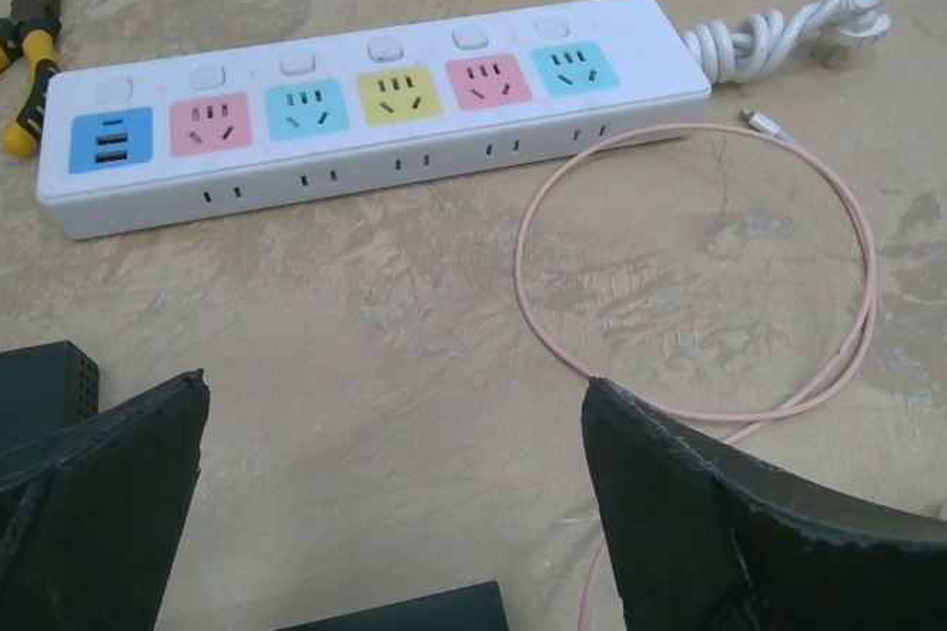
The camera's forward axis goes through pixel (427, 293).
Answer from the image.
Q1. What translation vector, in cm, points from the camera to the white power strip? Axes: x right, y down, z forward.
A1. -2.2, -8.0, 27.0

